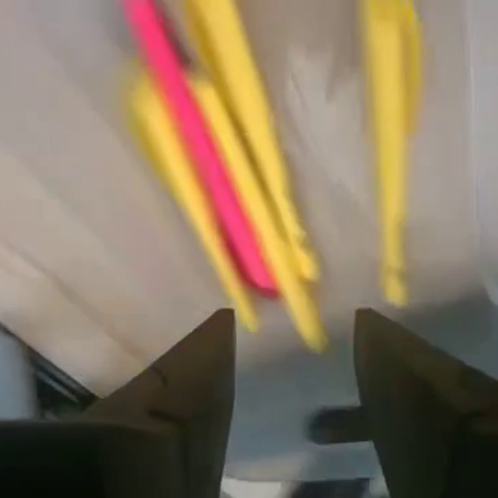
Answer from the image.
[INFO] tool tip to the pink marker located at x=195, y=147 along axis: 8 cm.
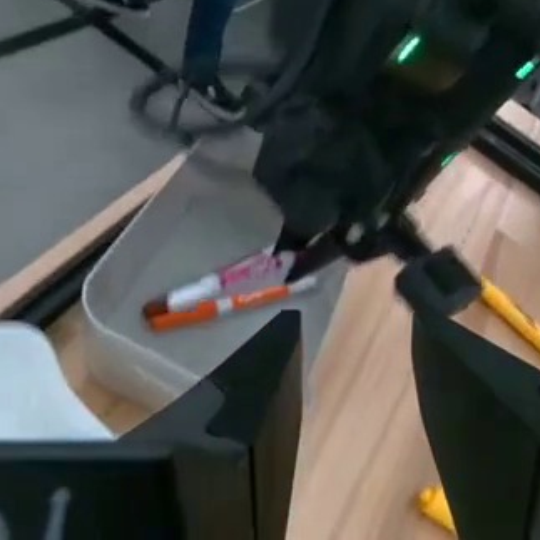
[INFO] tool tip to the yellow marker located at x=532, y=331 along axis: 34 cm.
